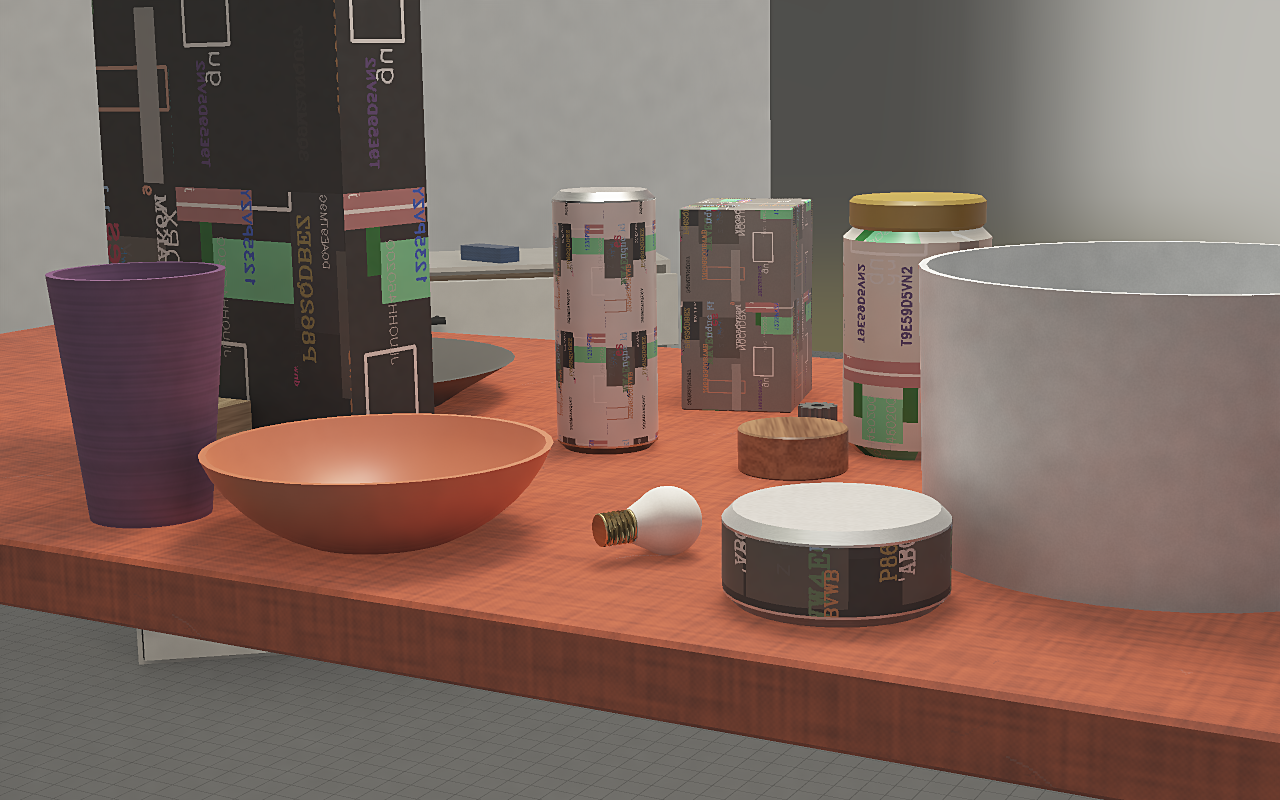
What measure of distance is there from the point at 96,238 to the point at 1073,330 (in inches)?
134.29

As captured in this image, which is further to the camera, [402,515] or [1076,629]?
[402,515]

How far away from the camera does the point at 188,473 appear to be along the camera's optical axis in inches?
32.12

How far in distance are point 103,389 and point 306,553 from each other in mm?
119

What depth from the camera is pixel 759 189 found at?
19.437 feet

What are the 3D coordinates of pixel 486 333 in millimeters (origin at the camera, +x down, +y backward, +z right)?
(-96, -2680, -222)

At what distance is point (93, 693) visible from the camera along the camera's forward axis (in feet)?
8.724

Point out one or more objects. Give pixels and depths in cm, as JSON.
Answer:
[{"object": "can", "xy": [836, 554], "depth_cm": 64.5}, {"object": "bowl", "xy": [376, 460], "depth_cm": 85.0}]

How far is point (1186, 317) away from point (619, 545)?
9.91 inches

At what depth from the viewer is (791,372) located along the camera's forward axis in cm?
105.2

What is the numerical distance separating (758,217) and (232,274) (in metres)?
0.300

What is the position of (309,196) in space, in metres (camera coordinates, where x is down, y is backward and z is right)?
(-0.095, -0.868, -0.155)

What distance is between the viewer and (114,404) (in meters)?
0.796

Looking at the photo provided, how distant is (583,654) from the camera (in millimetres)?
658

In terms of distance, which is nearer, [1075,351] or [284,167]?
[1075,351]

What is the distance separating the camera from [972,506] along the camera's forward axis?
0.709 metres

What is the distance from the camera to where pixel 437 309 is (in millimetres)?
2662

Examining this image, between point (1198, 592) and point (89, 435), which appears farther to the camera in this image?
point (89, 435)
